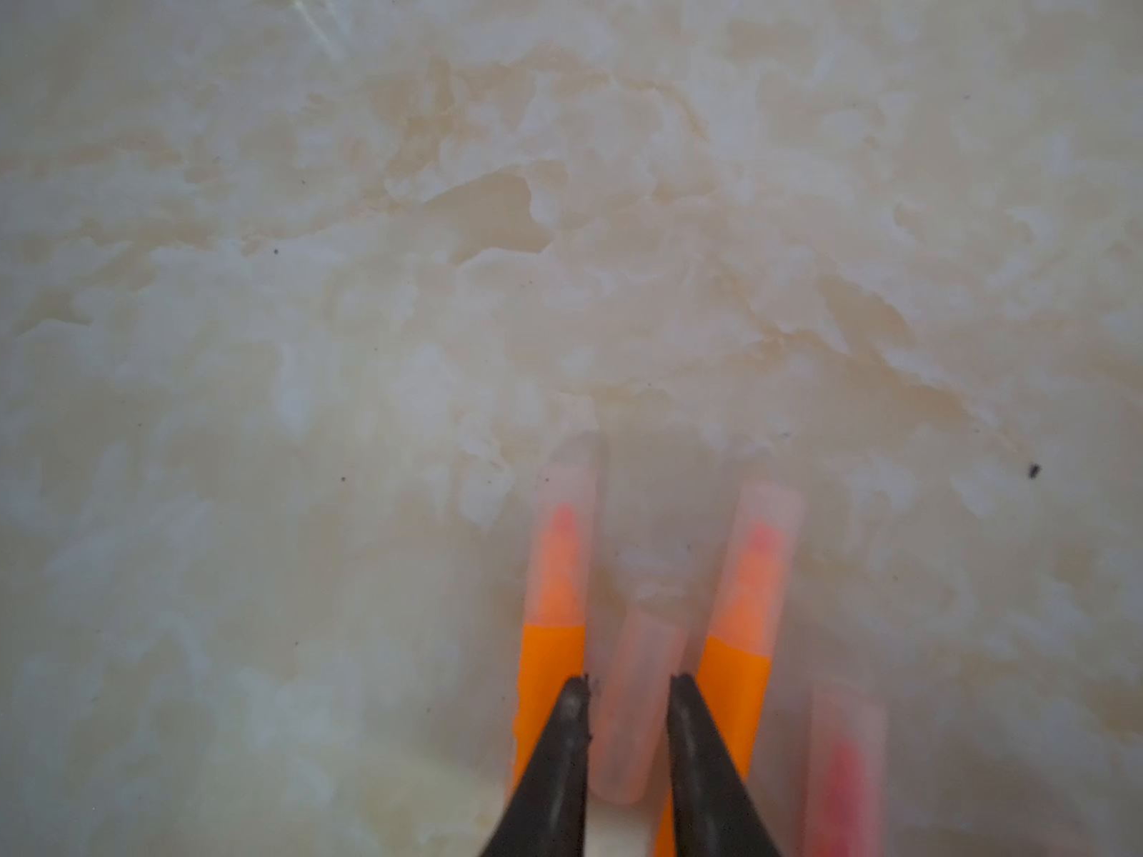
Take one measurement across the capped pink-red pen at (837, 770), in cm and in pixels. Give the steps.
Actual size ≈ 1.7 cm
Opposite edges: (808, 769), (884, 774)
Size in pixels = √((884 − 808)² + (774 − 769)²) = 76 px
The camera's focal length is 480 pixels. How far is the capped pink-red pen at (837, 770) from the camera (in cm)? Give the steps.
Distance = focal length × actual size ÷ size in pixels = 480 × 1.7 ÷ 76 = 10.7 cm
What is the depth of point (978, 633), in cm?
11.3
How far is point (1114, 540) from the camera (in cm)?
11.4
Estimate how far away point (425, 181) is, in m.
0.154
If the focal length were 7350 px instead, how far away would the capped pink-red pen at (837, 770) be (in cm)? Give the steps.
Distance = focal length × actual size ÷ size in pixels = 7350 × 1.7 ÷ 76 = 164.4 cm
